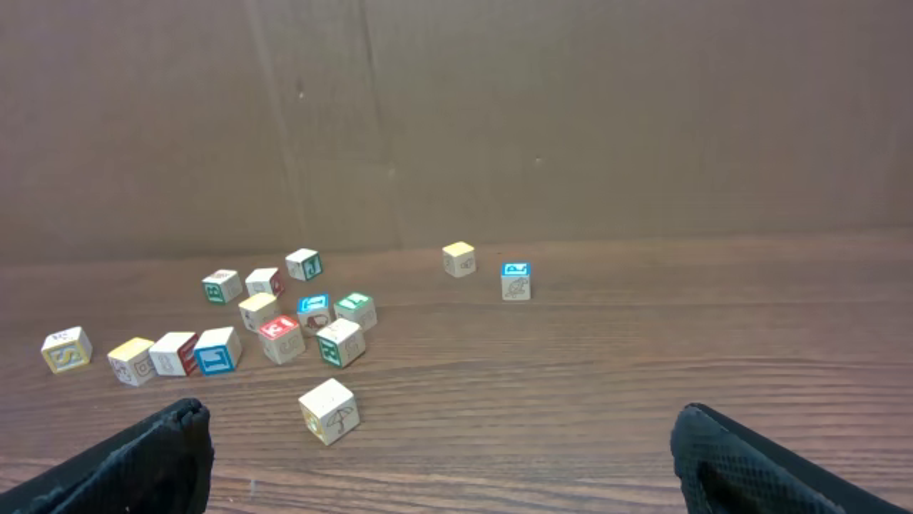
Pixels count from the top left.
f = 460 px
From the camera's view, the hand is located, with respect to the cream cube at pixel 258,307, on the right.
For the wooden cube at pixel 129,357 to be centred across the width of the image, it must move to the right.
